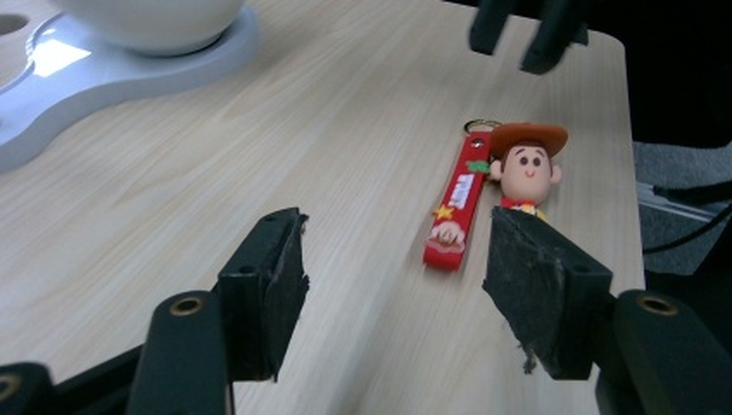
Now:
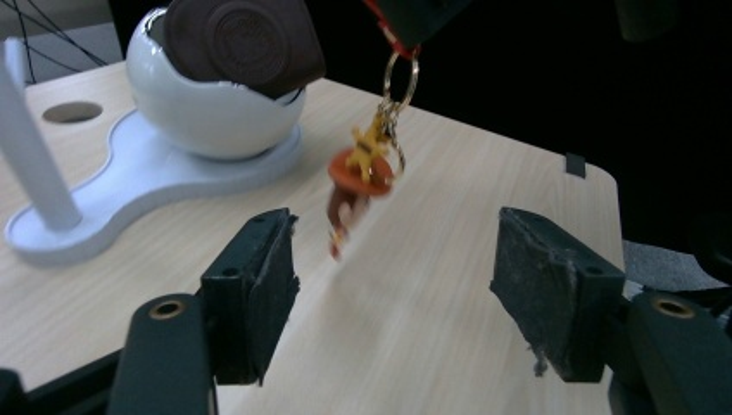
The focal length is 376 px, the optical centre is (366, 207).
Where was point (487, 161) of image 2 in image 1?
hidden
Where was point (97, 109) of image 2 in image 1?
[23, 20]
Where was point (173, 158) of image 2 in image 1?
[107, 56]
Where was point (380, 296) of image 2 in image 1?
[348, 179]
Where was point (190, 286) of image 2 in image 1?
[133, 185]
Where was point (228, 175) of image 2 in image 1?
[171, 69]
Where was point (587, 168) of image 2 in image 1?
[591, 35]
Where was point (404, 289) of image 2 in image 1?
[376, 171]
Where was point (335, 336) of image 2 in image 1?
hidden
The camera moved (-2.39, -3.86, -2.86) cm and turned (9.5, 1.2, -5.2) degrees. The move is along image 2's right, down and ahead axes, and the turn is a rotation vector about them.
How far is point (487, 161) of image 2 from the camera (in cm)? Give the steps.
Same point in image 1: hidden, so can't triangulate
Depth ≈ 38.8 cm
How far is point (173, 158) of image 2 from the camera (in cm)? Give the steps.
Same point in image 1: (107, 56)
Lens distortion: small
With the camera's turn undone = (107, 56) rotated by (-9.5, -1.2, 5.2) degrees = (121, 101)
Disparity in y = 101 − 158 = -57 px
Pixels from centre = 101 − 207 = -106 px
Depth = (focal length × move down − pixels from centre × move ahead) / disparity = (376 × (-3.86) − (-106) × (-2.86)) / (-57) = (-1451.36 − 303.16) / (-57) = -1754.52 / (-57) = 30.8 cm
